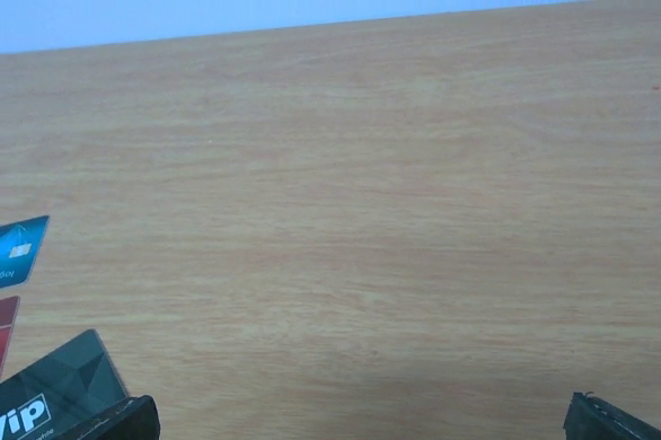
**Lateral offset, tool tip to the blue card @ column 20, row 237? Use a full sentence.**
For the fingers to line up with the blue card @ column 20, row 237, the hand should shift 0.196 meters to the left.

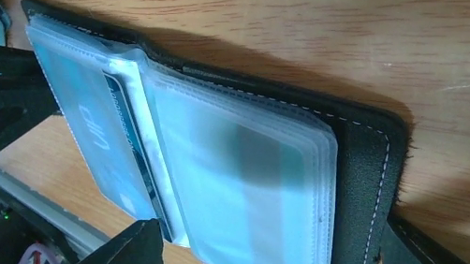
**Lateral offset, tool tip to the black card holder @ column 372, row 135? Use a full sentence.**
For the fingers to line up with the black card holder @ column 372, row 135, the hand should shift 0.022 meters to the right.

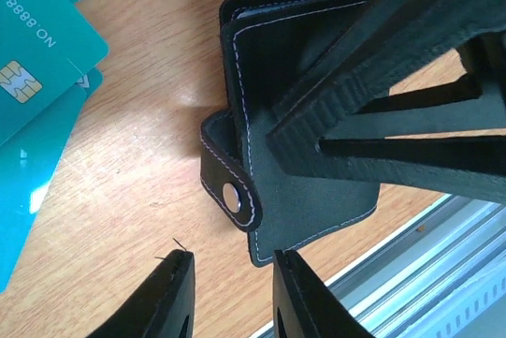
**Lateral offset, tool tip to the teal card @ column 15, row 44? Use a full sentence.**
For the fingers to line up with the teal card @ column 15, row 44, the hand should shift 0.063 meters to the left.

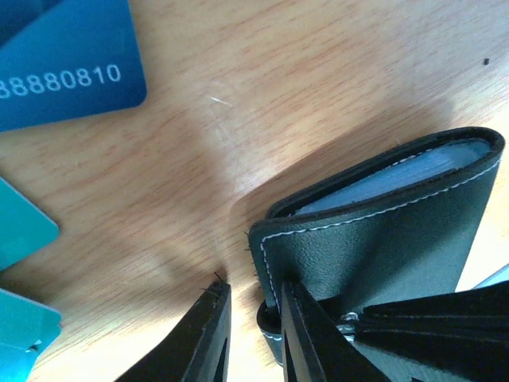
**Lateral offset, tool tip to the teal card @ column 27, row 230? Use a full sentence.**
For the fingers to line up with the teal card @ column 27, row 230, the hand should shift 0.043 meters to the left.

